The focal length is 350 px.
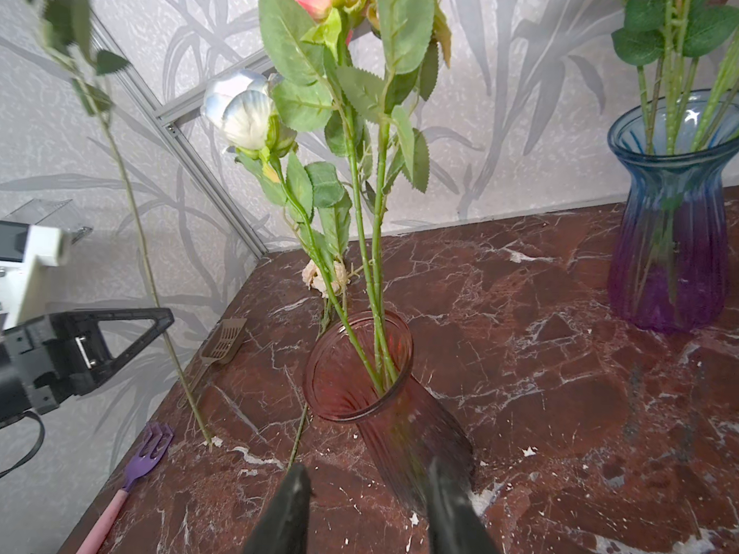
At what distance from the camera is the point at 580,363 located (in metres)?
0.43

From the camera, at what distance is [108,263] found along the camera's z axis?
0.72m

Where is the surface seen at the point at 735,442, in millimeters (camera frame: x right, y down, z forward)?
(330, 140, 324)

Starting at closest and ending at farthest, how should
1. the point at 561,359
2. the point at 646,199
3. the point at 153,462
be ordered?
the point at 646,199 < the point at 561,359 < the point at 153,462

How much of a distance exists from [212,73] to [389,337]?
0.67 metres

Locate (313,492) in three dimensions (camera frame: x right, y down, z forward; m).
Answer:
(-0.074, 0.263, 0.458)

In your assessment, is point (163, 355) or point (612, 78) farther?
point (163, 355)

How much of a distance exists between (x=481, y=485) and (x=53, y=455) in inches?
29.32

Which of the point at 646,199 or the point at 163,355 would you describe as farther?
the point at 163,355

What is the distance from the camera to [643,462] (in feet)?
1.12

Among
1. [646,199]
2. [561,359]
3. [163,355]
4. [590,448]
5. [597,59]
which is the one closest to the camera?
[646,199]

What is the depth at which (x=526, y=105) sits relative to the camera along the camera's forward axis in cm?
56.4

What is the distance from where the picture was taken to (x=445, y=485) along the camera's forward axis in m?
0.08

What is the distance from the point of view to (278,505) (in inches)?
3.02

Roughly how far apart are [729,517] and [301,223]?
0.42 metres

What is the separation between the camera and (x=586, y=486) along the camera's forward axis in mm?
346

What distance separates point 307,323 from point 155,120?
56.5cm

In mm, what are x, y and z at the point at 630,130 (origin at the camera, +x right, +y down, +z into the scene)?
(249, -131, 342)

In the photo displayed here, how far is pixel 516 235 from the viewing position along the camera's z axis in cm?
61.8

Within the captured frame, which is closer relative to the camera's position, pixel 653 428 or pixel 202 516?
pixel 653 428

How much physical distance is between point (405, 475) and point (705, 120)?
0.40 meters

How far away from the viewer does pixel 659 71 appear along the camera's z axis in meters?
0.32

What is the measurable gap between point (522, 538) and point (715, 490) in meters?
0.17
